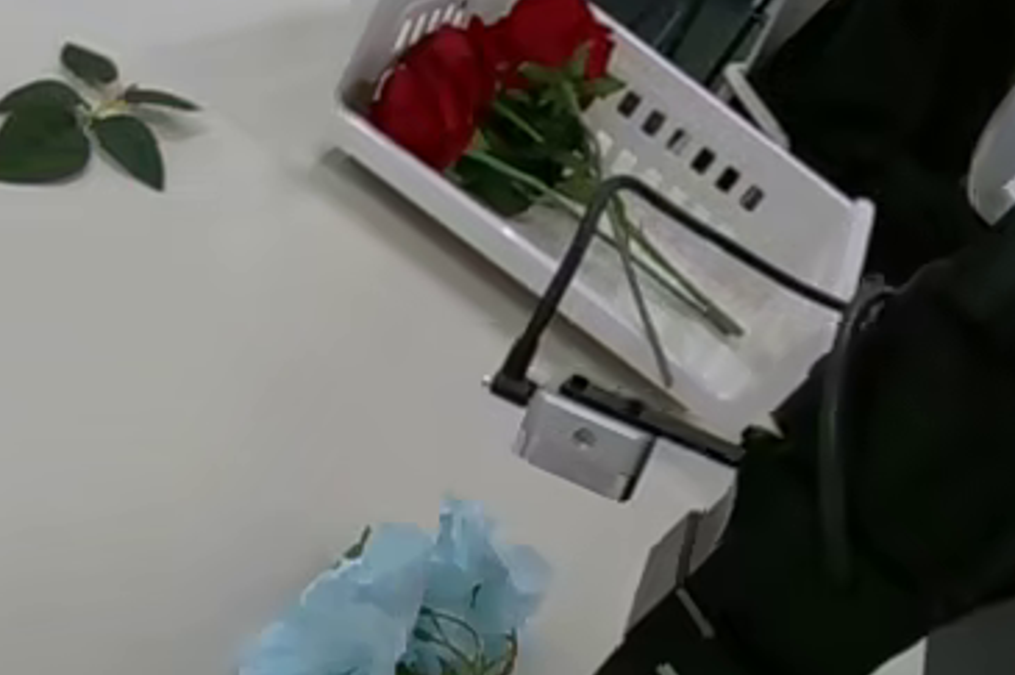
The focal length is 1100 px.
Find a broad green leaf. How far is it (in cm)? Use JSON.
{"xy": [137, 151], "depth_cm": 62.0}
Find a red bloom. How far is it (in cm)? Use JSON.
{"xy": [546, 29], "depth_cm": 75.8}
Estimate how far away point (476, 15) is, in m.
0.778
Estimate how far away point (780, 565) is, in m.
0.318
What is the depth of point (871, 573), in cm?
31.1
